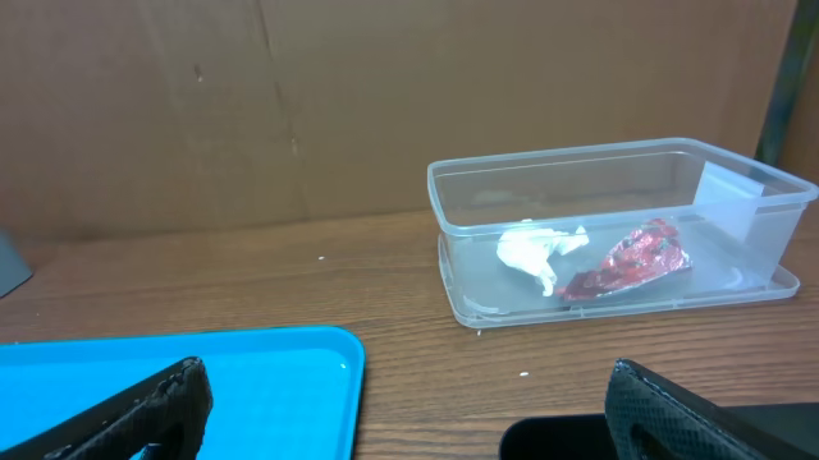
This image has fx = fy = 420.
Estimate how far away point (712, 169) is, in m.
0.443
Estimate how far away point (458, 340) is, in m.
0.372
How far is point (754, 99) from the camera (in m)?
0.560
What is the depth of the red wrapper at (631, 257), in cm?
34.6
